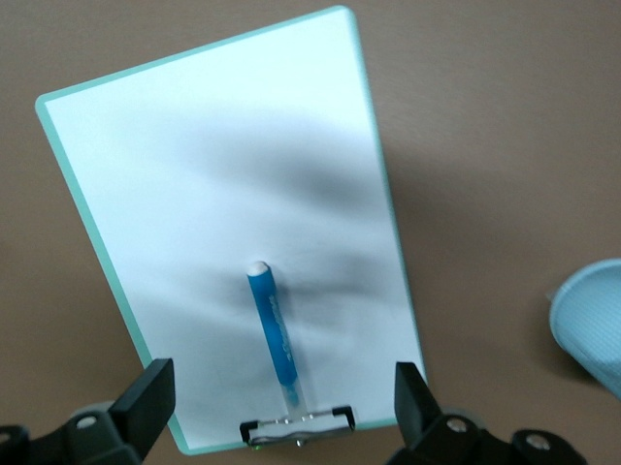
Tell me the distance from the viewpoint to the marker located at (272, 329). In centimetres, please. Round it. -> Around 28 centimetres.
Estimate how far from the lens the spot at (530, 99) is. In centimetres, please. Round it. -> Around 24 centimetres.
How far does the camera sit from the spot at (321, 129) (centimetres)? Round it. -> Around 25 centimetres.
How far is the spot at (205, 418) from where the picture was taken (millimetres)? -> Around 317 millimetres.
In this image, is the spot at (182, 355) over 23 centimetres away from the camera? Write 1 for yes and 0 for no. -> 1
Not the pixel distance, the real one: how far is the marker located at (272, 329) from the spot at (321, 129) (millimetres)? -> Around 147 millimetres.
